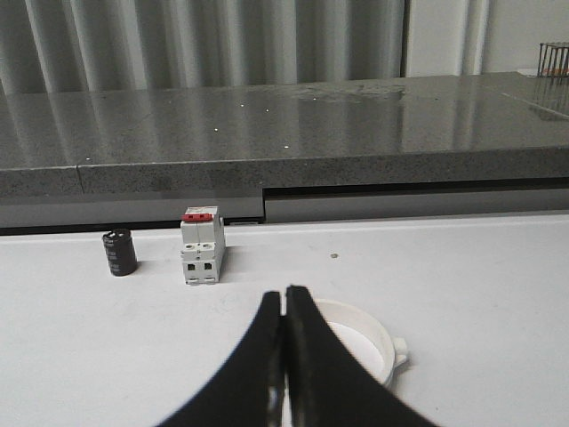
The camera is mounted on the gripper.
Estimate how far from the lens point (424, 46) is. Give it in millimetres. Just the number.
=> 1091
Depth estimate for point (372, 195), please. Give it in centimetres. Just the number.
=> 59.1
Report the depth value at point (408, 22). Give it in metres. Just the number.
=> 1.074
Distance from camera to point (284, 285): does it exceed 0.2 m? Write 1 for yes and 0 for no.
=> 1
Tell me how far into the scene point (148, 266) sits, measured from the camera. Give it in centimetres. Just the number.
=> 51.4
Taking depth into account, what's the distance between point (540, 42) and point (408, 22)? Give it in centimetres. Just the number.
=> 34.4
